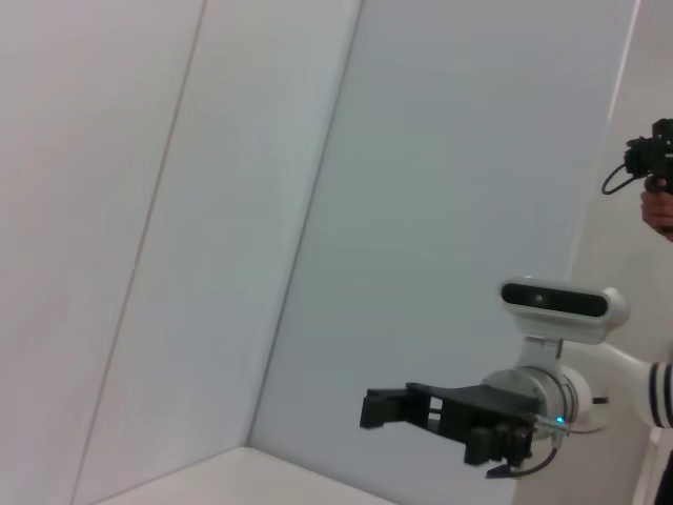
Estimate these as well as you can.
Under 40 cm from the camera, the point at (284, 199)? Nope
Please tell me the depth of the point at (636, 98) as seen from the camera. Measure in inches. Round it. Around 79 in.
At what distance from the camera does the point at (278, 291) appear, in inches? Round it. The camera is 37 in from the point at (278, 291).
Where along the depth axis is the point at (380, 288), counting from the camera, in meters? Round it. Its depth is about 0.92 m.
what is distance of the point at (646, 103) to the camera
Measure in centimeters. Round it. The point at (646, 103) sits about 201 cm away.
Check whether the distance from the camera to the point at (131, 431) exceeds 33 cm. Yep
